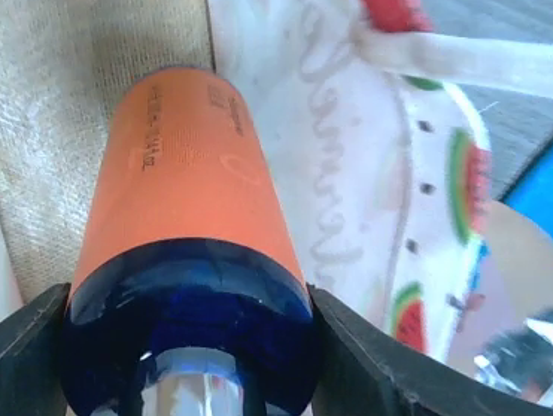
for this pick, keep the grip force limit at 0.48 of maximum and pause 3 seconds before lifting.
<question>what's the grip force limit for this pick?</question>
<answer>the grip force limit is 0.48 of maximum.</answer>
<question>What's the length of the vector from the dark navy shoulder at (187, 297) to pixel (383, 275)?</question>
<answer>About 0.099 metres apart.</answer>
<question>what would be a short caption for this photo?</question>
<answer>gripper holding an orange and navy container</answer>
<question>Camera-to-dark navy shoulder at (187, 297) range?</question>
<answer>0.107 metres.</answer>
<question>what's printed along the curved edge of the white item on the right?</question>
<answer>it has red and green watermelon slices with small dark dots between them.</answer>
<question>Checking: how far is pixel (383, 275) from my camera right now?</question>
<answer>I'd say 0.192 metres.</answer>
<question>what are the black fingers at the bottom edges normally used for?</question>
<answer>they're used for gripping and holding objects.</answer>
